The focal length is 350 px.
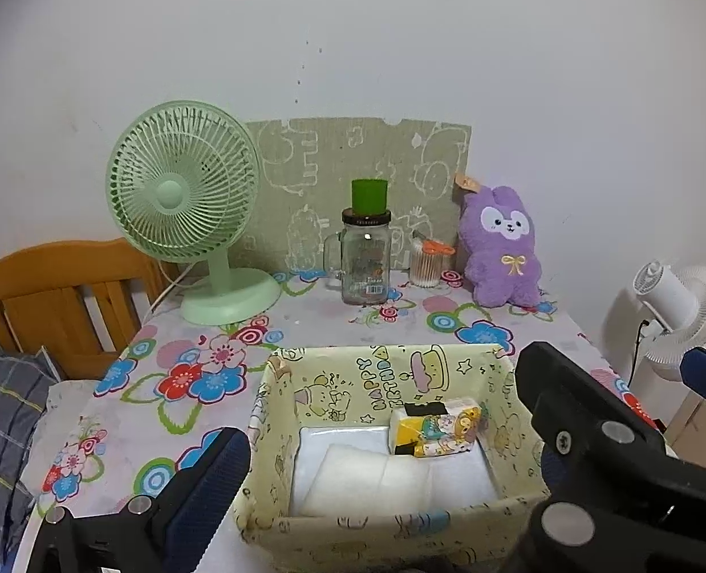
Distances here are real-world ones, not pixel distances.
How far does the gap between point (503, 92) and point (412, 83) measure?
0.543 feet

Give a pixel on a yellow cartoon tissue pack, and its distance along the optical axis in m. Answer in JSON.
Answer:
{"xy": [439, 426], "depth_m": 0.258}

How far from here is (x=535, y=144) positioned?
56.1 cm

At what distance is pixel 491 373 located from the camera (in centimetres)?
27.5

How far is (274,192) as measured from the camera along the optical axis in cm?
60.9

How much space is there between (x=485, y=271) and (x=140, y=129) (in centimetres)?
53.4

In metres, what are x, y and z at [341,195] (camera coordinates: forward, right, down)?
(0.614, -0.022, -0.164)

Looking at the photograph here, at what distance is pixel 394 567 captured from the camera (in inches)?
6.88

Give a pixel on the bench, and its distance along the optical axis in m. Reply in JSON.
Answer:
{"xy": [333, 326], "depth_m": 0.491}

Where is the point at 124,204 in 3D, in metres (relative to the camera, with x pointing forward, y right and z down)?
(0.382, -0.302, -0.116)

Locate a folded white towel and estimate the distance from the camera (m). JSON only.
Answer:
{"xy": [390, 483], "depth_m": 0.225}

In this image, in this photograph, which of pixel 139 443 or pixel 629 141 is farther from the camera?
pixel 629 141

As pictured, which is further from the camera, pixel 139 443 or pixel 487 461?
pixel 139 443

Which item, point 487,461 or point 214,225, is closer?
point 487,461

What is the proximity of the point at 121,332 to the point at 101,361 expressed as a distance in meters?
0.139

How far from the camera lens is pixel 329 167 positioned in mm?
592

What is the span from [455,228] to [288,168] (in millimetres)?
327

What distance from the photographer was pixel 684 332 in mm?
493

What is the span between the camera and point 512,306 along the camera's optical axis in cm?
53.9

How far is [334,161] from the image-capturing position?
58.7 centimetres
